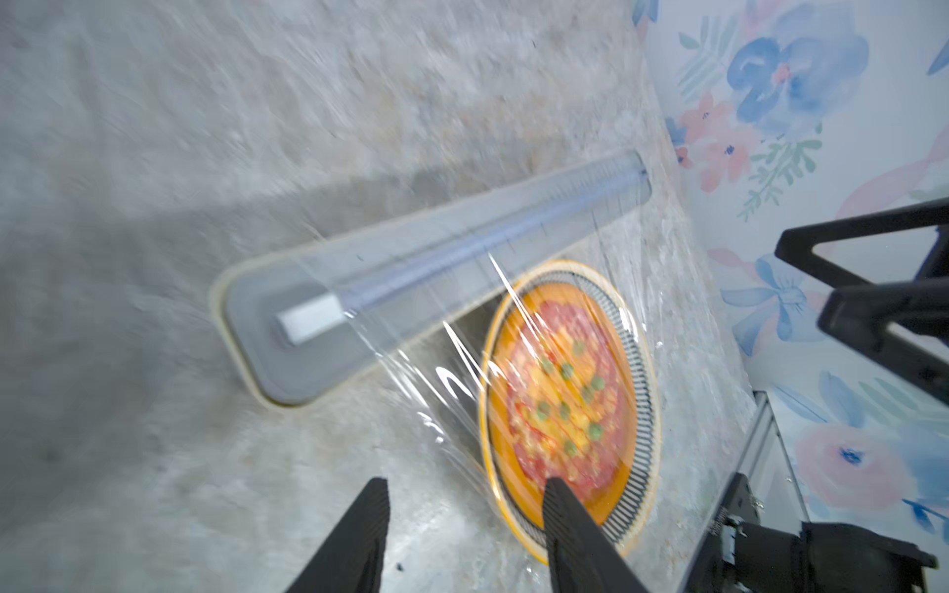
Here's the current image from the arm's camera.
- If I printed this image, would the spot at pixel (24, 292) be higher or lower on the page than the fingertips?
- higher
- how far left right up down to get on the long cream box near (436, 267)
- left by 1.5 cm, up by 3.0 cm
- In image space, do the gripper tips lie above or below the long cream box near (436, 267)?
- below
